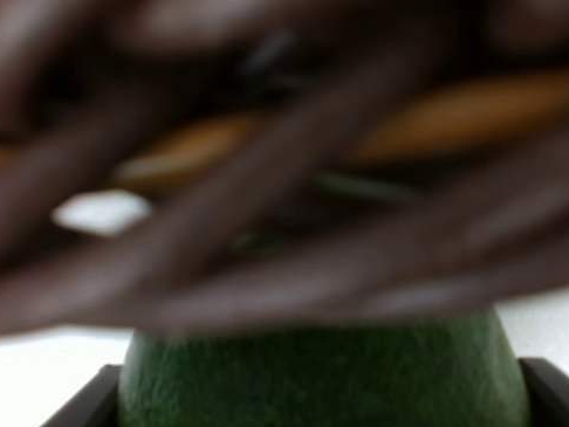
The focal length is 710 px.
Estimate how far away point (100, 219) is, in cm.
14.3
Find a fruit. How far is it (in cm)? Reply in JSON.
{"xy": [326, 399], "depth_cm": 8.5}
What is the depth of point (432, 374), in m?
0.088
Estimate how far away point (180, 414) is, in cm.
8.7
